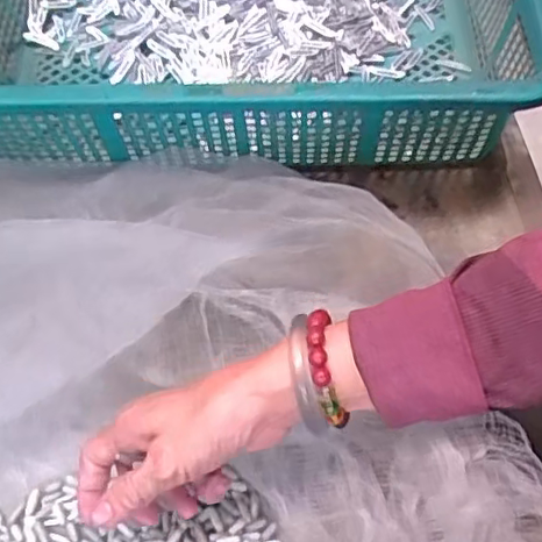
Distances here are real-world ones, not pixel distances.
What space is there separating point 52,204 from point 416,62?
0.346 meters

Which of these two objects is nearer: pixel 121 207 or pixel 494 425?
pixel 494 425

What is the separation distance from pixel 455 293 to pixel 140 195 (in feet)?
0.863

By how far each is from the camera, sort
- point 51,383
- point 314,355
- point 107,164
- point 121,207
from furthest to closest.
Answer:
1. point 107,164
2. point 121,207
3. point 51,383
4. point 314,355

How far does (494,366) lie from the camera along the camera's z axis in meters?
0.343

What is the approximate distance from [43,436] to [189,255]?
0.156 metres

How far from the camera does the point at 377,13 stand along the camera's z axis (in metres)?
0.644

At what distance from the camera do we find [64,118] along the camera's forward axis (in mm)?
492

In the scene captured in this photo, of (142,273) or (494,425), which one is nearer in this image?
(494,425)

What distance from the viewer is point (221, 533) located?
0.456 metres

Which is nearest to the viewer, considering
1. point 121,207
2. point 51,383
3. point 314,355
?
point 314,355

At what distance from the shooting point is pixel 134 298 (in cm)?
45.4

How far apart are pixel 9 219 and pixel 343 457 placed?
28.6 cm

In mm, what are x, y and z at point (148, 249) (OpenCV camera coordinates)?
(-82, -15, 472)

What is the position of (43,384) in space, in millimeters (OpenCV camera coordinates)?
(-139, 69, 447)

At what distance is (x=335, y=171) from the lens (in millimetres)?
577

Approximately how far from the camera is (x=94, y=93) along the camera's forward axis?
1.529 feet

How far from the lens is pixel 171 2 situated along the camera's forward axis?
634 millimetres

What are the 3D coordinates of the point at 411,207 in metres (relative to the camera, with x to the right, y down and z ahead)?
(0.115, -0.052, 0.560)

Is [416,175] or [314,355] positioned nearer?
[314,355]

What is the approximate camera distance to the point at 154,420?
37.9 cm

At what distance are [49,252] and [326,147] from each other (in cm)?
22.4

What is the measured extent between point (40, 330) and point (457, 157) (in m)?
0.344
